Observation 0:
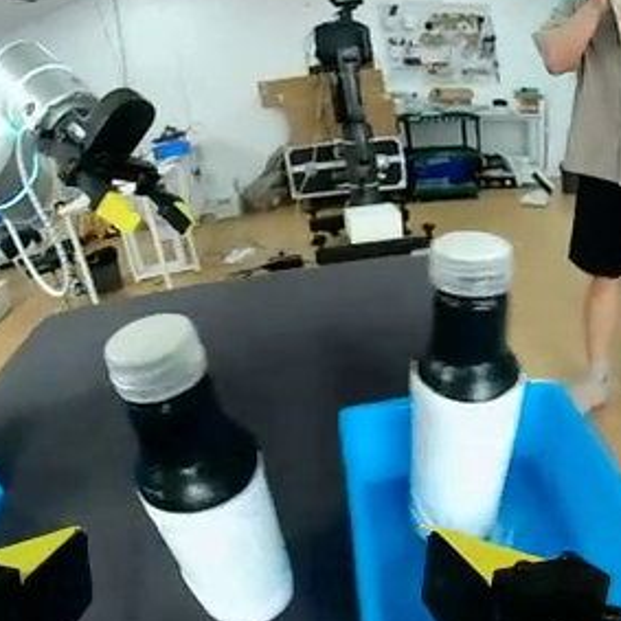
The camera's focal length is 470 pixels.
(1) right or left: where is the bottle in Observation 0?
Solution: Left
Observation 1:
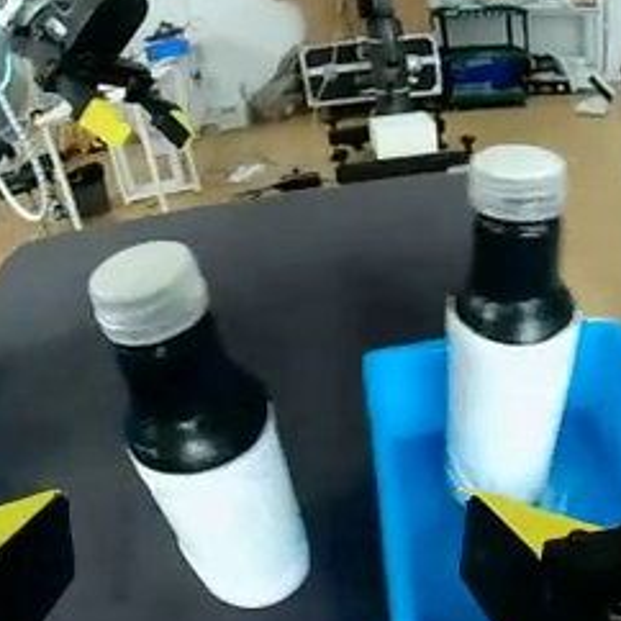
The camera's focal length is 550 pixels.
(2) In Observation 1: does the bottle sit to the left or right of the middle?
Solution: Left
